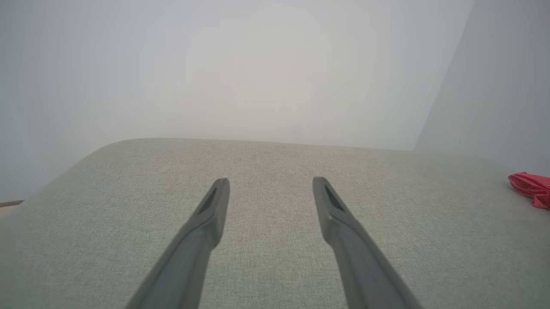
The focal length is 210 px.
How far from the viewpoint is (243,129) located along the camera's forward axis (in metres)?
0.71

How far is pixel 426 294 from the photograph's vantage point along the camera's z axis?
0.21 metres

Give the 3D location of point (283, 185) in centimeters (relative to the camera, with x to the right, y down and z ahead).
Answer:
(1.6, 6.6, 34.8)

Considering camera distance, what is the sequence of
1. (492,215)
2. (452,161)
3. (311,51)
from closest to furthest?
1. (492,215)
2. (452,161)
3. (311,51)

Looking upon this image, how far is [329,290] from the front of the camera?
0.21 meters

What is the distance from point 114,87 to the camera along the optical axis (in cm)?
62.2

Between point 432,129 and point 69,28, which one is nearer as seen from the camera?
point 69,28

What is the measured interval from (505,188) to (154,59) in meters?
0.90

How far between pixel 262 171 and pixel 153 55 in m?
0.49

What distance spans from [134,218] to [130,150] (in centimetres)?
23.0

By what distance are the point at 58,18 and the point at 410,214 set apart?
0.93 metres

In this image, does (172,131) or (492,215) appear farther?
(172,131)

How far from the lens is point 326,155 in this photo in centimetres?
46.5

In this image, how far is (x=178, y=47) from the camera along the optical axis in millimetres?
589

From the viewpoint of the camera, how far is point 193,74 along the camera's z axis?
0.63m

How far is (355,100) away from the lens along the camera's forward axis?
27.84 inches

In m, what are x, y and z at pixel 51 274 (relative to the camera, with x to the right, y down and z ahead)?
(-0.234, 0.136, 0.201)

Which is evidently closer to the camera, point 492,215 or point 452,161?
point 492,215

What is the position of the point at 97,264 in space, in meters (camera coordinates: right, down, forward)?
(-0.192, 0.130, 0.215)

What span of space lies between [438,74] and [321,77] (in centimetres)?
40.7

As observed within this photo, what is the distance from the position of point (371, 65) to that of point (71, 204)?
0.79 metres

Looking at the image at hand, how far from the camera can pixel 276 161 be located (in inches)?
16.61

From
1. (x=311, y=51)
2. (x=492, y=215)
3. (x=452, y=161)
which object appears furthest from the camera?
(x=311, y=51)
